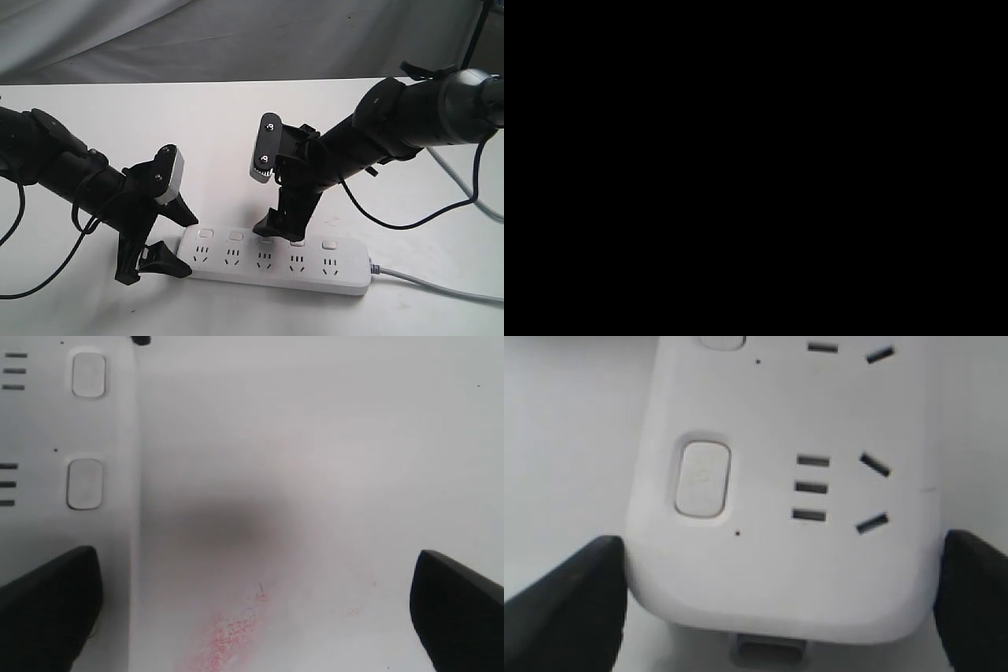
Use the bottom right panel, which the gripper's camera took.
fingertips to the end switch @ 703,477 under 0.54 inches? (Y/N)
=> N
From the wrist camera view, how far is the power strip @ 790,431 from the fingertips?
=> 37 millimeters
